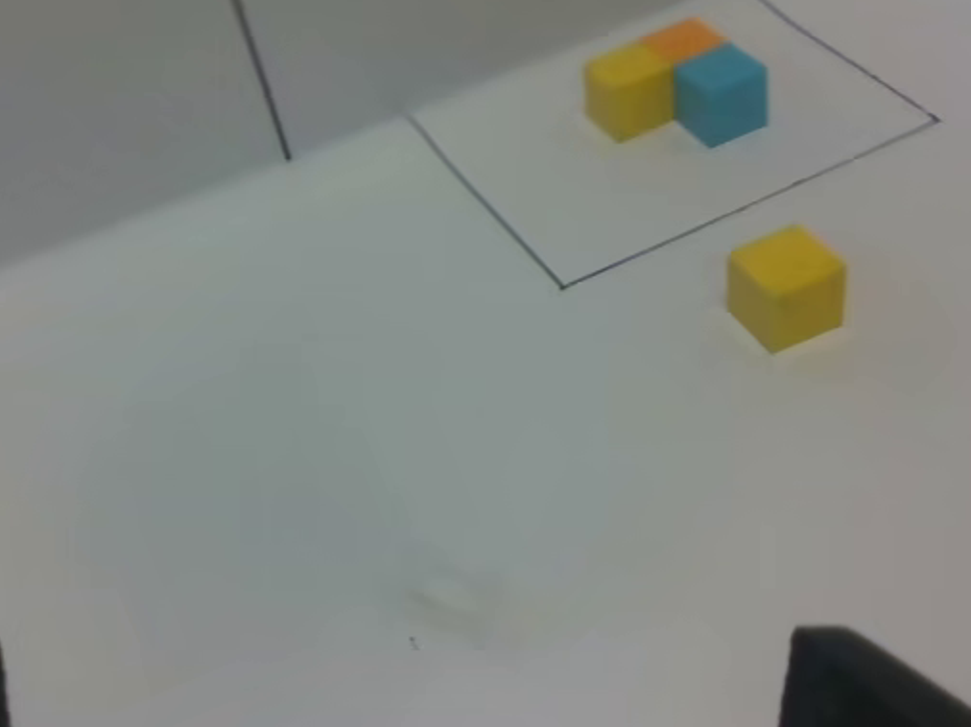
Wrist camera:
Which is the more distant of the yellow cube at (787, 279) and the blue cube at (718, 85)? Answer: Probably the blue cube.
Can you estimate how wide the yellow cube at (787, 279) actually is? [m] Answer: Maybe 0.061 m.
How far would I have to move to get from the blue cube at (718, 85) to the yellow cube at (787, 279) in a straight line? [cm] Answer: Roughly 17.4 cm.
